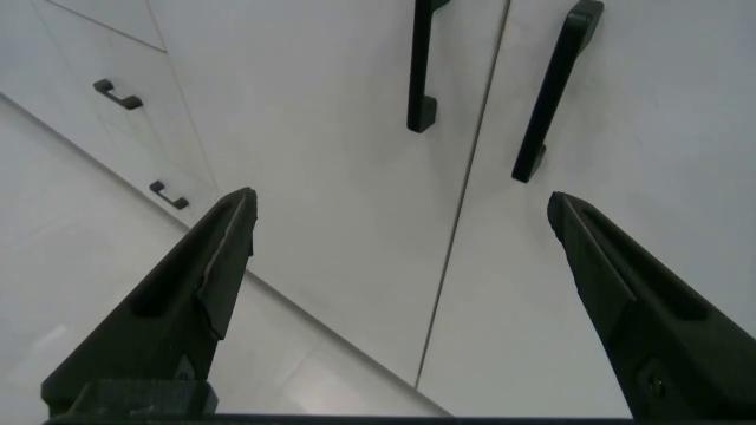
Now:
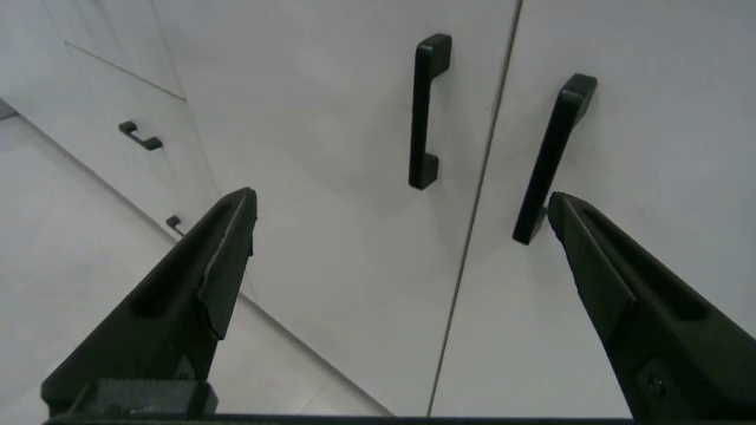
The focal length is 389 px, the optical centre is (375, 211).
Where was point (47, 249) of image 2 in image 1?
[23, 220]
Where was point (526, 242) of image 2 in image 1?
[525, 180]
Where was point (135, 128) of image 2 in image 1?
[111, 86]
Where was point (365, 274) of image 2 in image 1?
[360, 227]
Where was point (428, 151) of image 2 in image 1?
[426, 94]
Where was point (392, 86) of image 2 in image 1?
[391, 23]
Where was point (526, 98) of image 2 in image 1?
[529, 29]
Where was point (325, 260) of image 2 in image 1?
[318, 216]
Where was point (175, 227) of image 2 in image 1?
[159, 192]
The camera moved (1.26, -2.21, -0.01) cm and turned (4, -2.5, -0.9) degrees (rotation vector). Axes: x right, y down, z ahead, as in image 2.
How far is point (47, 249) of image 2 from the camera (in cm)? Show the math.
Same point in image 1: (23, 220)
Lens distortion: small
Corrected for the turn = (23, 220) rotated by (-4, 2.5, 0.9) degrees = (51, 241)
Parallax in y = 241 - 249 = -8 px, too small to triangulate
Estimated depth ≈ 103.5 cm
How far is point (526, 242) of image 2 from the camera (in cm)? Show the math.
Same point in image 1: (525, 180)
Lens distortion: small
Corrected for the turn = (525, 180) rotated by (-4, 2.5, 0.9) degrees = (545, 209)
Parallax in y = 209 - 242 = -33 px
Pixels from centre = 209 - 211 = -2 px
Depth = (focal length * move down - pixels from centre * move ahead) / parallax = (389 * (-2.21) - (-2) * (-0.01)) / (-33) = (-859.69 - 0.02) / (-33) = -859.71 / (-33) = 26.1 cm
